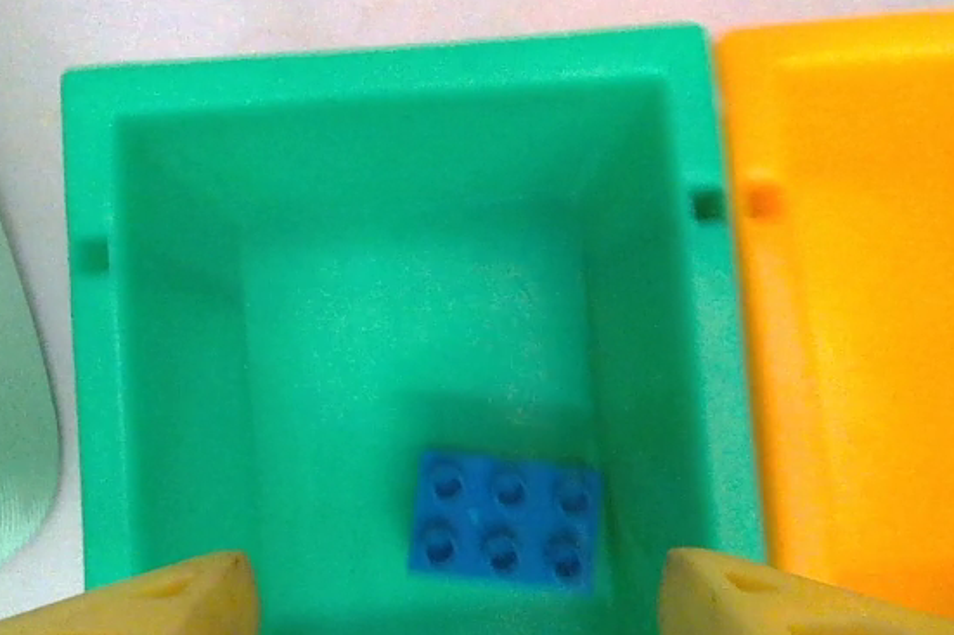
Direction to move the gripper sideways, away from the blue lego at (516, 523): left.
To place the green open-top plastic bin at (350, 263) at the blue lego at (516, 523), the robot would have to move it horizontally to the right in the image.
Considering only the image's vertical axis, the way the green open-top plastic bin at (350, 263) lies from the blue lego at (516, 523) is up.
